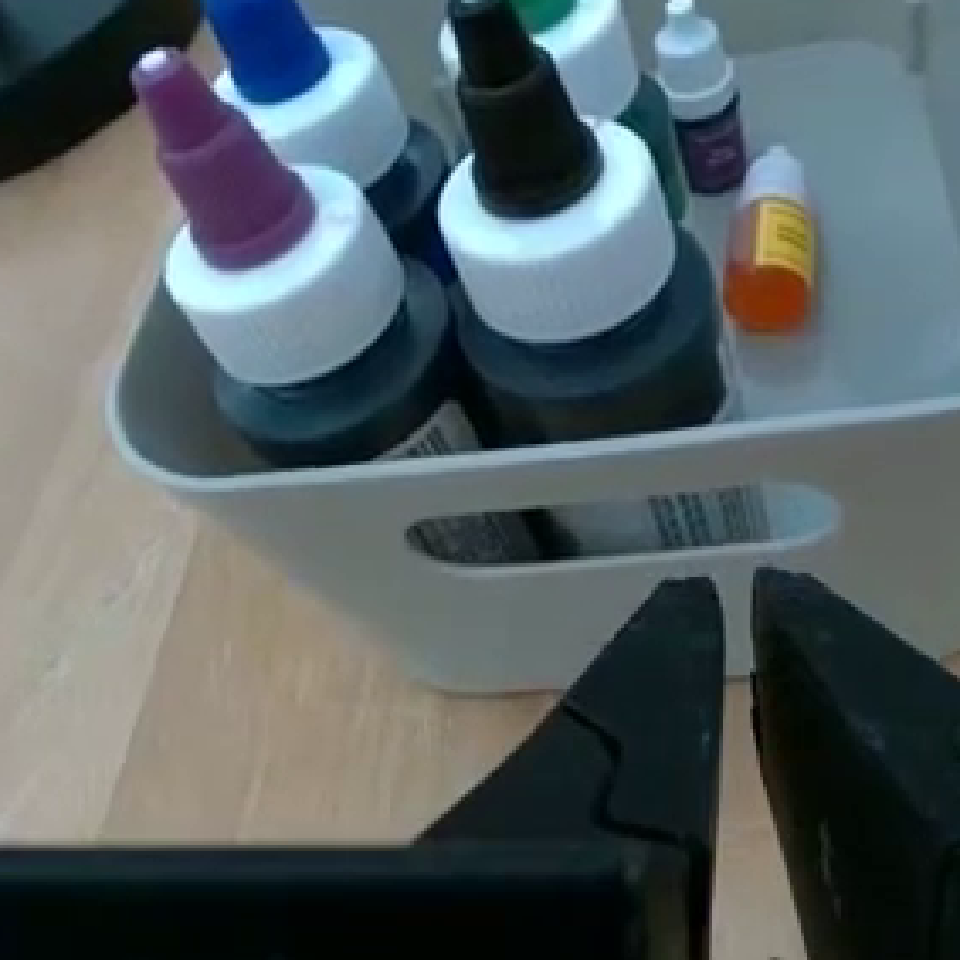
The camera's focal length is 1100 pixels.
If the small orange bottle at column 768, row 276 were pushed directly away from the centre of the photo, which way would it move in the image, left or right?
Right
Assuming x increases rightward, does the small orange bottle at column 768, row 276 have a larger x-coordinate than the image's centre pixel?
Yes
